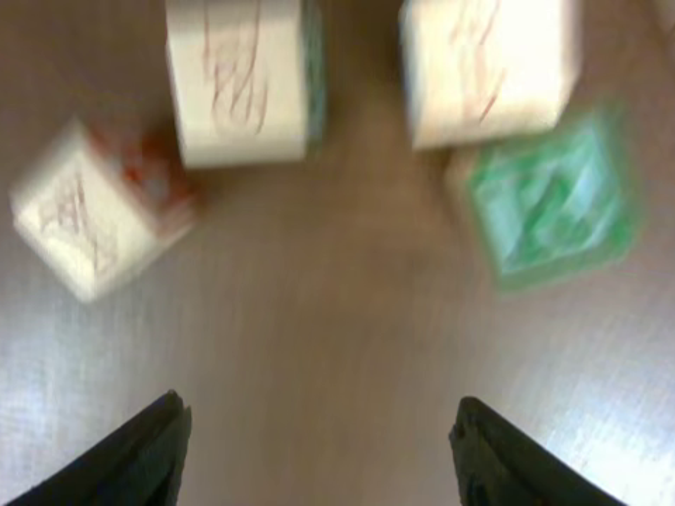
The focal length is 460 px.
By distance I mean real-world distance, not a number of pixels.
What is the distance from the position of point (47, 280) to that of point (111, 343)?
3.2 centimetres

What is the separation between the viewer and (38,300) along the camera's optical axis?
0.158 m

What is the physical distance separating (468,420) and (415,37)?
0.256 feet

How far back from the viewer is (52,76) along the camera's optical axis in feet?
0.446

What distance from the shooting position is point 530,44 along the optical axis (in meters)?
0.093

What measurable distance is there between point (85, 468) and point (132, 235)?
0.066 meters

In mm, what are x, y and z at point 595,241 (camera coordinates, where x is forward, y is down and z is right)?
(103, -3, 57)

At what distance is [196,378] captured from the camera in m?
0.159

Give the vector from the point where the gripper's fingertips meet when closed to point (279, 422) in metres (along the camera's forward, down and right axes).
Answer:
(0.065, 0.025, -0.016)

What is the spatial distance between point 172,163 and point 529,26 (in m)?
0.102

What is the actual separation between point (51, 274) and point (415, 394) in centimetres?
13.2

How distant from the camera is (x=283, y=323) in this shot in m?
0.150

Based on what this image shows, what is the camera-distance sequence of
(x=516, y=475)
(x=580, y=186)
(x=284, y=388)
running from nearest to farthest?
(x=516, y=475) → (x=580, y=186) → (x=284, y=388)

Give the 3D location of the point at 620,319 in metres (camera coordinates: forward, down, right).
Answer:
(0.138, 0.020, 0.084)

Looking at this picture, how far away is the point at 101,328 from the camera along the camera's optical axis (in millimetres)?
158

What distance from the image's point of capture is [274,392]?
0.157 metres

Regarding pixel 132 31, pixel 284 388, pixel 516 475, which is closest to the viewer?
pixel 516 475

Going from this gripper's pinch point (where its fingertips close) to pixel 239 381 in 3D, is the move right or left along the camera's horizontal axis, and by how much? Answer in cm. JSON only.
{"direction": "left", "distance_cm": 3.0}

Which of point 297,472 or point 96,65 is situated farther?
point 297,472

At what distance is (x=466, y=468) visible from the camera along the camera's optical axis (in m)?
0.088

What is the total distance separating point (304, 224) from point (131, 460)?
86 mm

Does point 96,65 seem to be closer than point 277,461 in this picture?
Yes

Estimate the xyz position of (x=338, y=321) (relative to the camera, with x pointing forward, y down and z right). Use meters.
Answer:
(0.147, 0.022, 0.000)

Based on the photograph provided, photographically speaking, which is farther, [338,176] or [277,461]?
[277,461]

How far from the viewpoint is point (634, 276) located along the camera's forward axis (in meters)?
0.134

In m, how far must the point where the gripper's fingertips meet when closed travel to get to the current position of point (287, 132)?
0.063

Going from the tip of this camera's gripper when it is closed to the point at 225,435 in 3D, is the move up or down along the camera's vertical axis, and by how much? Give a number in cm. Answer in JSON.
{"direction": "down", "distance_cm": 3.2}
